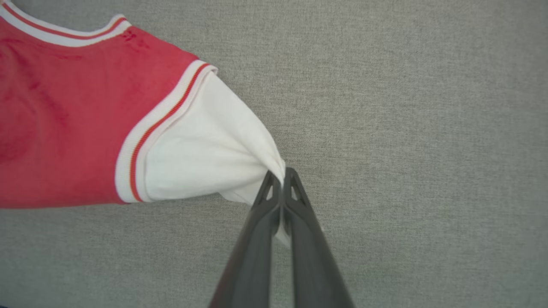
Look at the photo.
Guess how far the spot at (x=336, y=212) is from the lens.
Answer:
Roughly 0.150m.
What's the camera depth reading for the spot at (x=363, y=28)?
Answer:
That's 0.162m.
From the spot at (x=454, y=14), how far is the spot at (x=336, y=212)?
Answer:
Best guess: 0.191m.
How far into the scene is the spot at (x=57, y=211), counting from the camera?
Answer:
The depth is 0.158m.
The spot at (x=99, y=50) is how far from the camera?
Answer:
0.162m from the camera.
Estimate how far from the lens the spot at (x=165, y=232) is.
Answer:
Roughly 0.154m.
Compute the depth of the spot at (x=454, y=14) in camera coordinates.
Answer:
About 0.165m from the camera.
